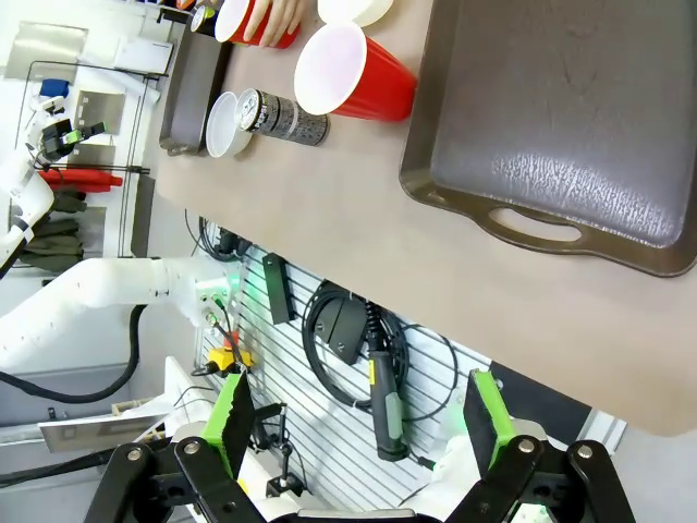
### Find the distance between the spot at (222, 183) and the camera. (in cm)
70.1 centimetres

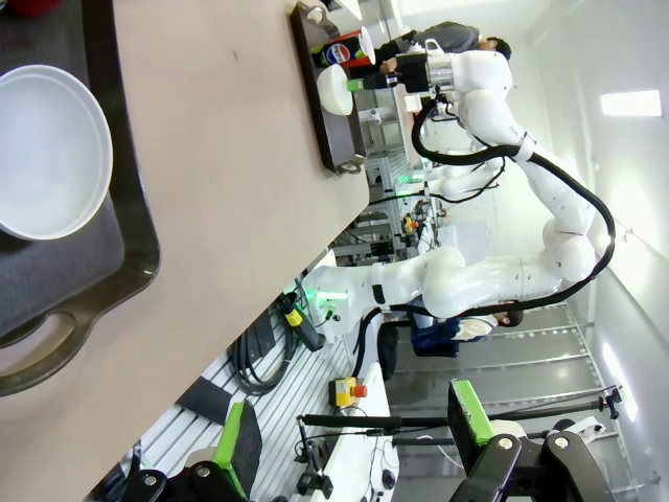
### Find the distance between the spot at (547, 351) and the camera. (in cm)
340.4 centimetres

